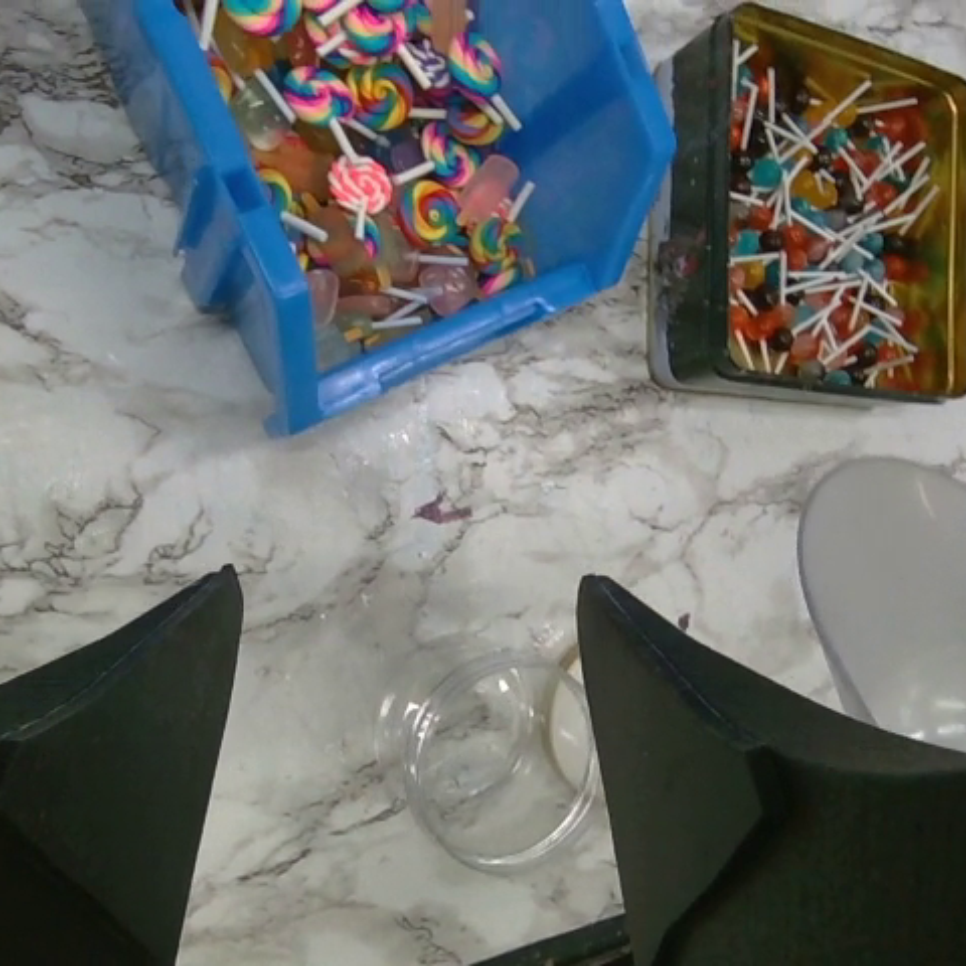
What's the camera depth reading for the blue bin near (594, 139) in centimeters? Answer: approximately 28.3 centimetres
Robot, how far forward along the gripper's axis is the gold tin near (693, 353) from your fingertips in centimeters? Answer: approximately 20.3 centimetres
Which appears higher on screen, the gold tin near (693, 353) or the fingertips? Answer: the gold tin near (693, 353)
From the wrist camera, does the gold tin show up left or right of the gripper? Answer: right
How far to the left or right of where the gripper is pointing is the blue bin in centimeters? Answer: 6.2 centimetres to the right
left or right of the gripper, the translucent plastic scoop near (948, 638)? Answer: right
